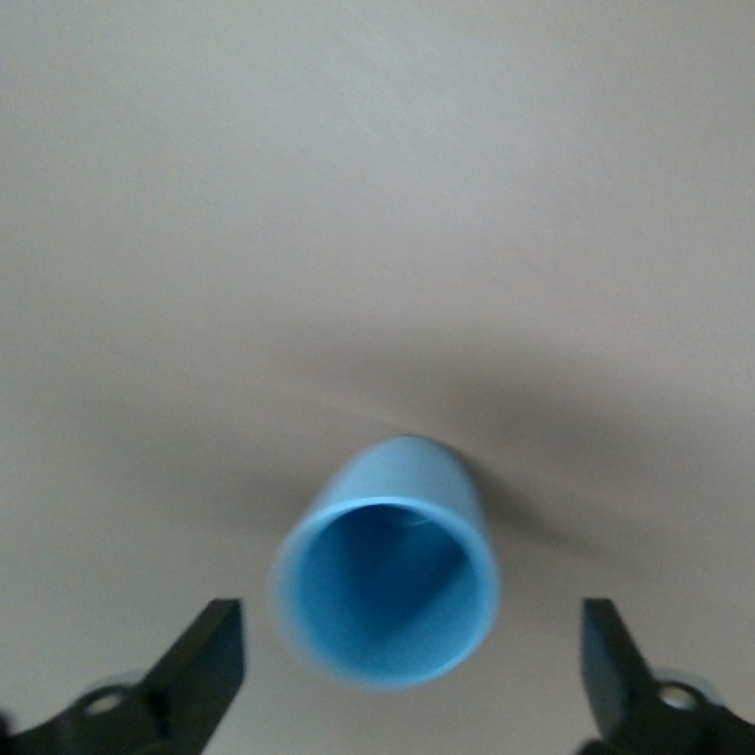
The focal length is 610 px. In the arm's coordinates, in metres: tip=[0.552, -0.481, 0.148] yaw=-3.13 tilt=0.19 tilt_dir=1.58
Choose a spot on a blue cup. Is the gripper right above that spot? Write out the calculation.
Blue cup: at (390, 584)
Spot straight below the gripper: (424, 492)
Error right in the picture ≈ -0.019 m
Error up in the picture ≈ -0.061 m
Picture right, in the arm's axes = (cos(yaw), sin(yaw)) = (cos(-3.13), sin(-3.13)) = (-1.000, -0.012)
Picture up, in the arm's axes = (-sin(yaw), cos(yaw)) = (0.012, -1.000)
Move = error right × picture right + error up × picture up = -0.019 × (-1.000, -0.012) + (-0.061) × (0.012, -1.000) = (0.018, 0.061) m
New position = tip + move = (0.552, -0.481) + (0.018, 0.061) = (0.570, -0.420) m
Length of the move = √(0.018² + 0.061²) = 0.064 m
Lined up (within 0.02 m)? 0.064 ≥ 0.02, so no
